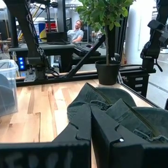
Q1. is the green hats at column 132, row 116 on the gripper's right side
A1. yes

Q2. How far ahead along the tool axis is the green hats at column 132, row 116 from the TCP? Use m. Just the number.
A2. 0.219

